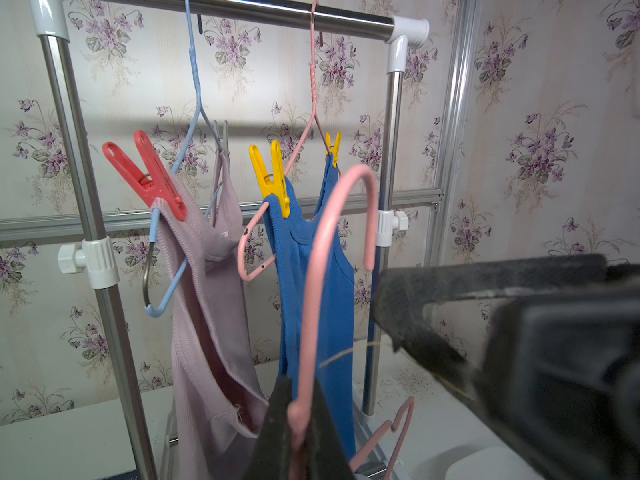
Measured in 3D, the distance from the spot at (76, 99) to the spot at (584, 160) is 76.9 centimeters.
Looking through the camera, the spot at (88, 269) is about 27.2 centimeters away.
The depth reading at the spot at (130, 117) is 48.1 centimeters.
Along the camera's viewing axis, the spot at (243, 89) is 55.6 centimeters out.
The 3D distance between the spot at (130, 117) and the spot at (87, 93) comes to 7.0 centimeters.
